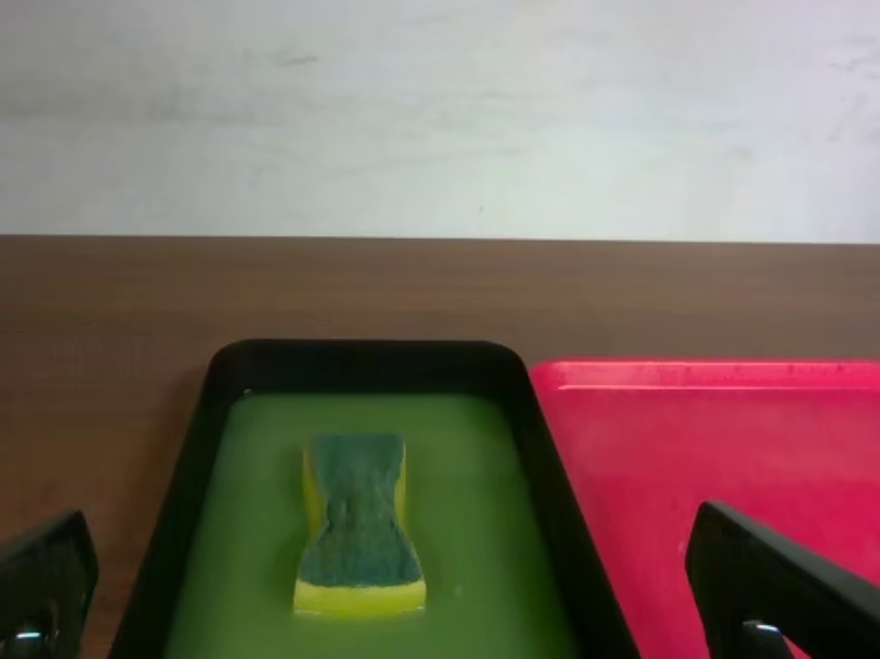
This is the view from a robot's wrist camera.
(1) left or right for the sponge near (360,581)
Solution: left
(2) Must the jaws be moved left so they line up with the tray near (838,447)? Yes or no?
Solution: no
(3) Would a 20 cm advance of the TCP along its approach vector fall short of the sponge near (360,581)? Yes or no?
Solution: no
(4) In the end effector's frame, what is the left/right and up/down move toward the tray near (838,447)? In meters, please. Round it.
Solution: 0.28 m right / 0.16 m down
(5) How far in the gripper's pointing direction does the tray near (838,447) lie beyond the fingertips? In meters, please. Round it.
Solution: 0.23 m
